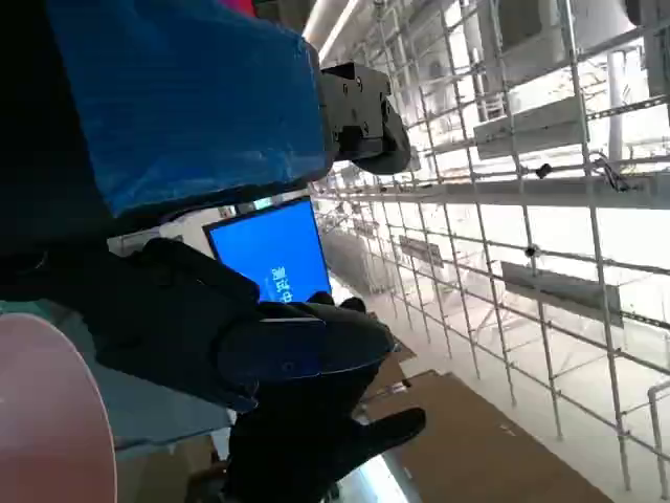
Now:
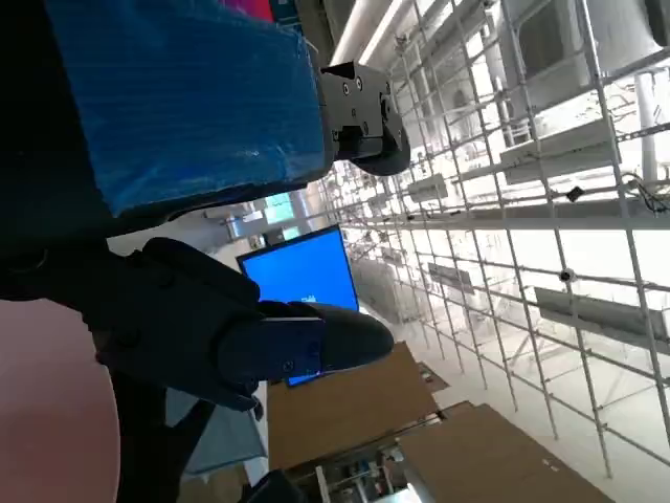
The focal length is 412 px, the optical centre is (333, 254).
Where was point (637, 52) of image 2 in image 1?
[611, 30]
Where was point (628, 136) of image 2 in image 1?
[597, 115]
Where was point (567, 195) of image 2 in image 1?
[537, 172]
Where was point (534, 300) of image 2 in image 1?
[500, 274]
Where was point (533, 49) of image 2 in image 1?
[511, 22]
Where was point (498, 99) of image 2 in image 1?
[474, 71]
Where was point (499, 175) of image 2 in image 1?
[472, 149]
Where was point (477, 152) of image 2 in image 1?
[452, 125]
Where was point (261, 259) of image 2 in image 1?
[229, 228]
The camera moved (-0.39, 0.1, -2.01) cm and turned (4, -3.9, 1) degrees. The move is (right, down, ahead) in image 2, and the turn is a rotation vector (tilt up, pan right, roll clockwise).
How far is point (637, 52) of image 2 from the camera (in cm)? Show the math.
Same point in image 1: (611, 30)
Lens distortion: small
Without the rotation = (611, 30) rotated by (-4, 3.9, -1) degrees = (639, 51)
Parallax in x = 639 - 637 = 2 px, too small to triangulate
Depth by eye ~ 225.2 cm
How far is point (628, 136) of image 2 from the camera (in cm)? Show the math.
Same point in image 1: (597, 115)
Lens distortion: small
Without the rotation = (597, 115) rotated by (-4, 3.9, -1) degrees = (630, 136)
Parallax in x = 630 - 628 = 2 px, too small to triangulate
Depth by eye ~ 245.9 cm
